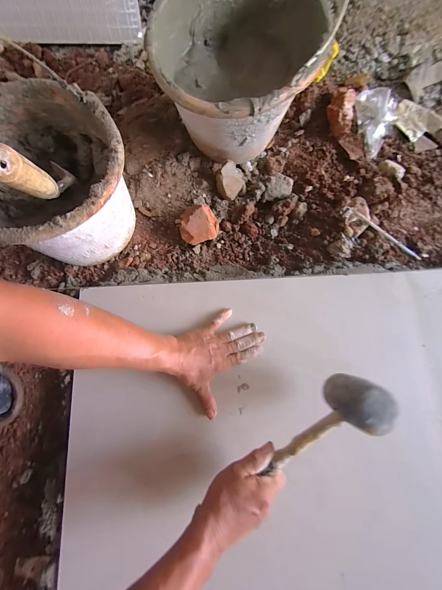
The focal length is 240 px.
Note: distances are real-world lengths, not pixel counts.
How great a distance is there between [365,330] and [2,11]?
1077mm

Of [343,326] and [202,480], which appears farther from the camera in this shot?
[343,326]

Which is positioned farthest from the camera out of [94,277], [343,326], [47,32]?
[47,32]

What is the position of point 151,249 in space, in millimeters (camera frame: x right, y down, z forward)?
(-149, -97, 514)

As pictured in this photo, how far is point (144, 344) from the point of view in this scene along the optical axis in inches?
12.33

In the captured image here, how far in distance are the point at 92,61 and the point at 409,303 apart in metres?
0.898

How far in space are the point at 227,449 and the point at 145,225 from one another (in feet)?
1.516

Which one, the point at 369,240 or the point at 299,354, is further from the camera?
the point at 369,240

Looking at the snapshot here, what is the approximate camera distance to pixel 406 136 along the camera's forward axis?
571 mm

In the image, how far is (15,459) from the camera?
1.377 feet

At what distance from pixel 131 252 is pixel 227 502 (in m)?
0.444

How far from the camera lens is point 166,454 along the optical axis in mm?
396

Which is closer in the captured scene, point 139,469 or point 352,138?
point 139,469

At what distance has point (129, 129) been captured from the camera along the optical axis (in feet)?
1.692

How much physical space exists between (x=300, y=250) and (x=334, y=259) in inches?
2.71

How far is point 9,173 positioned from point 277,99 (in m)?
0.353

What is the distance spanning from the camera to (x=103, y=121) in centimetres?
33.8

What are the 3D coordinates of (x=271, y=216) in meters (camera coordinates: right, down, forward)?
(0.112, -0.174, 0.533)

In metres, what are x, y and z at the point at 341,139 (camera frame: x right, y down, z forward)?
(0.272, -0.350, 0.543)

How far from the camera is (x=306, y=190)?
0.544 metres

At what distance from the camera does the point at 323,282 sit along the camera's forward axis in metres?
0.440

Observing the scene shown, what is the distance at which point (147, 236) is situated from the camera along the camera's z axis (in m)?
0.528

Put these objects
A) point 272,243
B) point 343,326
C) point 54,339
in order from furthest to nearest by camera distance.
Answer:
point 272,243
point 343,326
point 54,339
